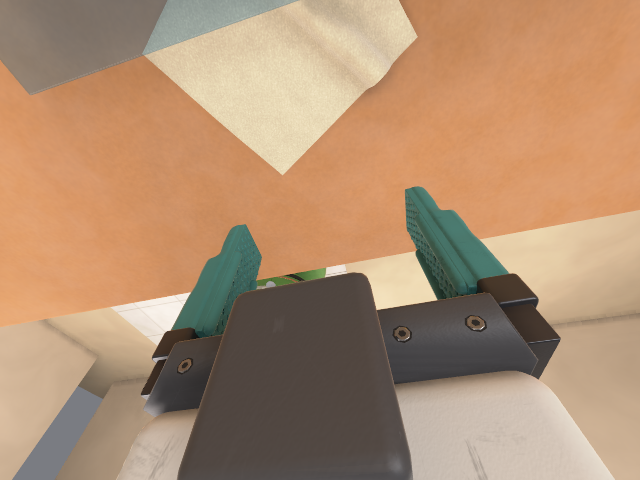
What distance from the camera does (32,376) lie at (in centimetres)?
164.4

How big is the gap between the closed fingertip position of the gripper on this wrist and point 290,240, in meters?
0.24

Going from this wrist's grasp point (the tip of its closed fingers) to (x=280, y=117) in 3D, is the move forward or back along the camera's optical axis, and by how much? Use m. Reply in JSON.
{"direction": "forward", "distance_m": 0.129}

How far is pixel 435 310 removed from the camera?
6.8 cm

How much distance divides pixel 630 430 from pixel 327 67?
2.21m

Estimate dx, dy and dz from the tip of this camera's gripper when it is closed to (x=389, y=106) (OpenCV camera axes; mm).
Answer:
(72, -138, 123)

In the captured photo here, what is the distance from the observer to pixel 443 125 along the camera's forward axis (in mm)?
293

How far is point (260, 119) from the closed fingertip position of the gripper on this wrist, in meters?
0.20

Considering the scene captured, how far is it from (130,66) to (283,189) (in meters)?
0.20

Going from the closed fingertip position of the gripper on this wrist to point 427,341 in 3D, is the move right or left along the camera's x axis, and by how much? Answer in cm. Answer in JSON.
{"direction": "right", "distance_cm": 2.2}

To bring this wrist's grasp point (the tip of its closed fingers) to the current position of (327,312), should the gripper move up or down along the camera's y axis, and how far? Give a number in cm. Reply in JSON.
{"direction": "down", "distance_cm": 2.3}

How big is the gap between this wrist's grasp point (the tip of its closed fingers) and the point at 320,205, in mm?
204

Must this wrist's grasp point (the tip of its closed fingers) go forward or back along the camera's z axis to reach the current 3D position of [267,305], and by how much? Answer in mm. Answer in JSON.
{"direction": "back", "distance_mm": 104}

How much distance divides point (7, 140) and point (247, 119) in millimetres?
291

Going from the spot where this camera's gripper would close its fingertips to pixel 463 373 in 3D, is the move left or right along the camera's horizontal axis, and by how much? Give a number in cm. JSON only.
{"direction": "right", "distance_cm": 2.7}

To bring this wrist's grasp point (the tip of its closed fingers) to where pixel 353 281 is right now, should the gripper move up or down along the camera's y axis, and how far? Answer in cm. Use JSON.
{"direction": "down", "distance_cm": 1.7}

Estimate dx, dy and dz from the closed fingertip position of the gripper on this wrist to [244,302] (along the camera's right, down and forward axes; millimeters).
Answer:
(-21, 22, -102)

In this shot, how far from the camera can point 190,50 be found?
0.819 feet

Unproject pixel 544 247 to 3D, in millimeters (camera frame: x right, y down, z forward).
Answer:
(1187, 40, 1351)

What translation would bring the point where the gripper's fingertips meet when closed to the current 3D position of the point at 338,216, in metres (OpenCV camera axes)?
(0.022, -0.025, 0.211)
